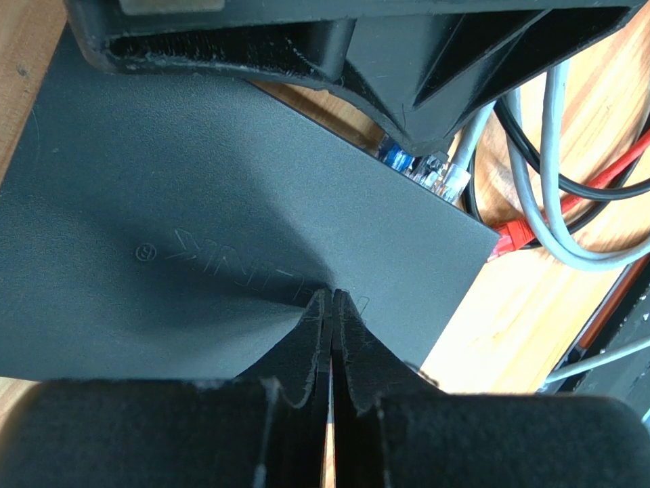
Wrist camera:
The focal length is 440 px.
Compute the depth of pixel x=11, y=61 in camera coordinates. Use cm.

11.4 cm.

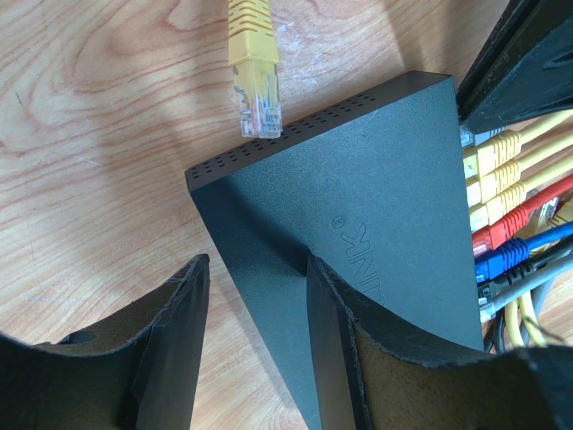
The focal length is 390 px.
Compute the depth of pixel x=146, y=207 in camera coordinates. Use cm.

14.9 cm.

